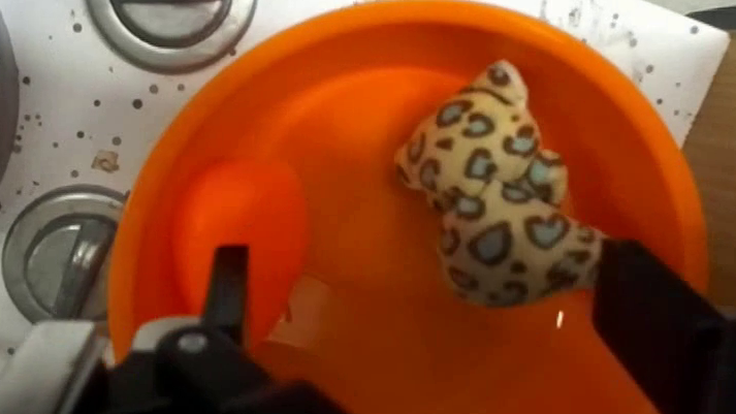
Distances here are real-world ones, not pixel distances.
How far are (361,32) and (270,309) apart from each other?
0.288ft

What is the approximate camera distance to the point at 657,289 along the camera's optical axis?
0.145 m

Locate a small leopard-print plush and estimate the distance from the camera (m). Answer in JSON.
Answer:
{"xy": [497, 200], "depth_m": 0.209}

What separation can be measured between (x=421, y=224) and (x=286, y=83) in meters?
0.068

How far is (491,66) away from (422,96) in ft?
0.091

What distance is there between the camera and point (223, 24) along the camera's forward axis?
23.6cm

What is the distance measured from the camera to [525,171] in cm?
21.2

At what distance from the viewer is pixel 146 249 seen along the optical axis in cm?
19.5

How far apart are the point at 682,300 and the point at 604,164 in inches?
3.62

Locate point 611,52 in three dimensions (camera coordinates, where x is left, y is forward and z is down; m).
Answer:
(-0.082, 0.264, -0.053)

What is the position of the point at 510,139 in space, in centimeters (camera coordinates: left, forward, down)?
(-3.9, 21.1, -1.8)

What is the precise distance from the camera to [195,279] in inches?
8.35

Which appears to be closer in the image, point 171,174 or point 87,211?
point 171,174

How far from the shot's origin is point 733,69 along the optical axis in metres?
0.263

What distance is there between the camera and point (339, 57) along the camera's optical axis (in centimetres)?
21.3

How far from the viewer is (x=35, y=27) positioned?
0.231 metres

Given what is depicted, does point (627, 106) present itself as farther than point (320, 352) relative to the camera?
No

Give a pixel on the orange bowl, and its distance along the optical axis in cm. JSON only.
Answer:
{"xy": [402, 19], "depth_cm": 19.4}
